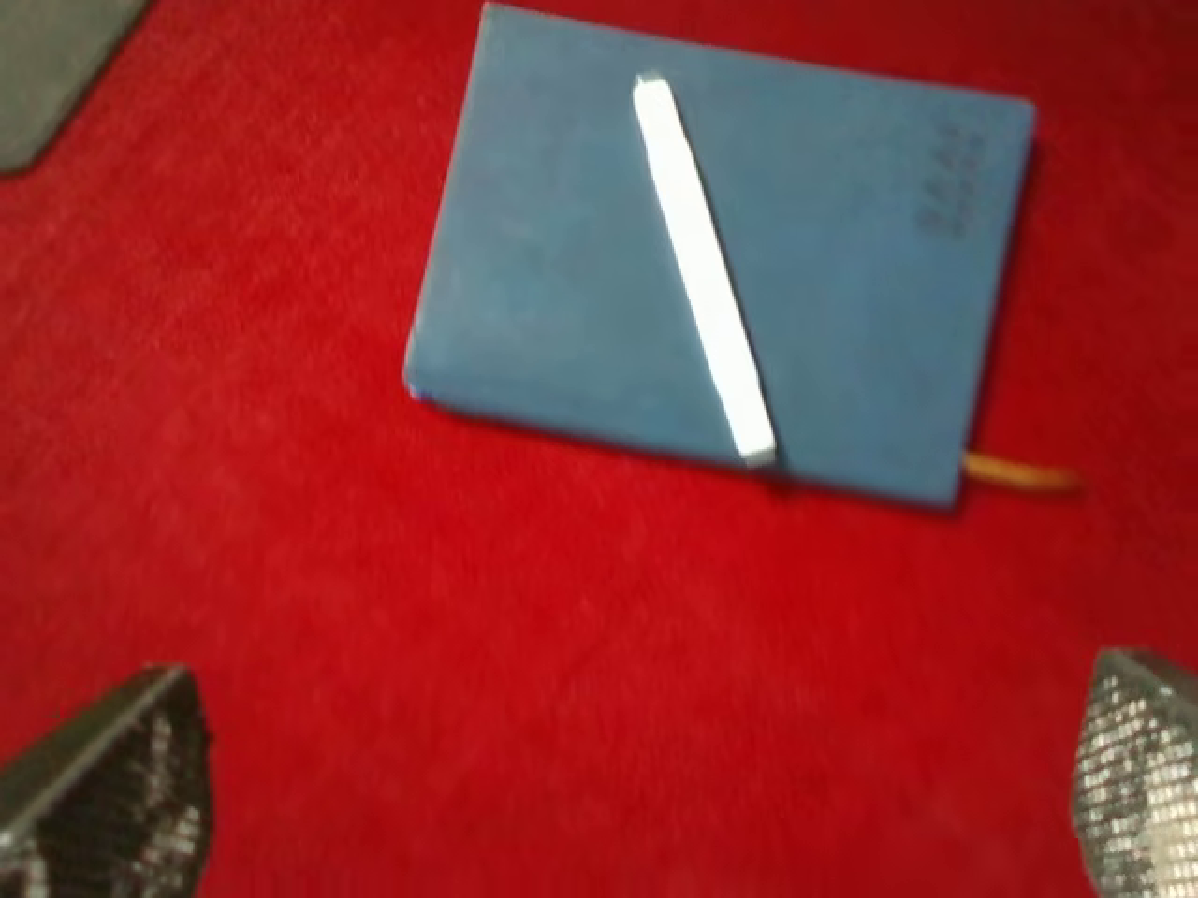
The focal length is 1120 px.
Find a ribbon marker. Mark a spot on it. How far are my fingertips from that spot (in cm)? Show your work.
Where the fingertips would meet: at (638, 745), depth ≈ 12.0 cm
Ribbon marker: at (1021, 476), depth ≈ 42.6 cm
Forward = object depth − fingertip depth = 42.6 − 12.0 = 30.6 cm
Right of the fingertips ≈ 15.5 cm
Down from the fingertips ≈ -2.3 cm
Total distance = √(forward² + right² + down²) = √(30.6² + 15.5² + (-2.3)²) = 34.4 cm
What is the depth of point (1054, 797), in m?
0.42
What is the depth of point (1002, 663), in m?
0.42
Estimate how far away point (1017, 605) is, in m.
0.43
